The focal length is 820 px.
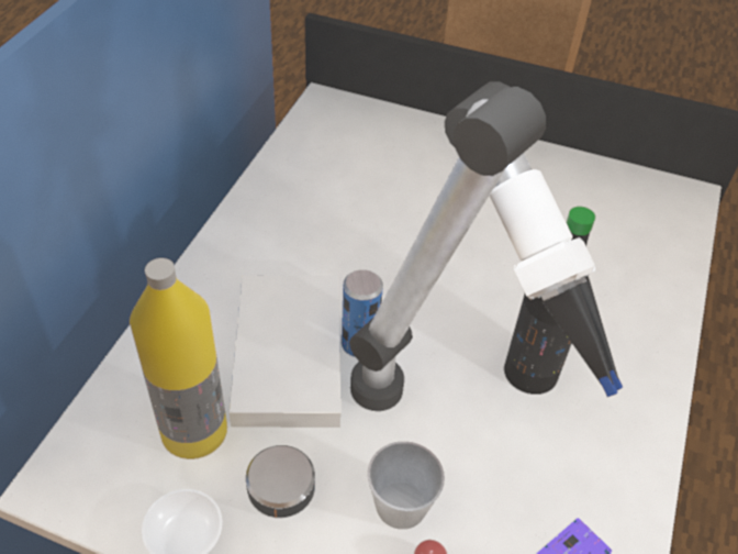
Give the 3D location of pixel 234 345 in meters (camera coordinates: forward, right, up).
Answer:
(1.160, -0.192, -0.098)

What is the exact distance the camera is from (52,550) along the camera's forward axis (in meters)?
1.35

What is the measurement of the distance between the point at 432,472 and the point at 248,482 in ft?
0.72

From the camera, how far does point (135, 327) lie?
870 millimetres

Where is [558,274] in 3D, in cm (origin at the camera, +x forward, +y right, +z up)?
(78.3, 17.9, 0.3)

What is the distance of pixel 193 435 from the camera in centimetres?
99.6

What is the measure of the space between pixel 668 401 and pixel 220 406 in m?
0.60

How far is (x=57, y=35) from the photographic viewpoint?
0.98 metres

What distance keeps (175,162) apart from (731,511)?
134.3cm

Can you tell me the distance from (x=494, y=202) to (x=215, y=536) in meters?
0.50

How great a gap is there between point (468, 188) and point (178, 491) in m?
0.52

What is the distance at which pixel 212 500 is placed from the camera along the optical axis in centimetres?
97.2

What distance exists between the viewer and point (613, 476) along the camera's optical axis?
3.446 ft

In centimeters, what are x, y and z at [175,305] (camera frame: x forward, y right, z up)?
(85.1, -20.4, -2.9)

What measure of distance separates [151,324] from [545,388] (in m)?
0.55

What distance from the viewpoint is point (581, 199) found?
4.599 ft

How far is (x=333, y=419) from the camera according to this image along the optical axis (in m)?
1.06

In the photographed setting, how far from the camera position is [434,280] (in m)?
0.88
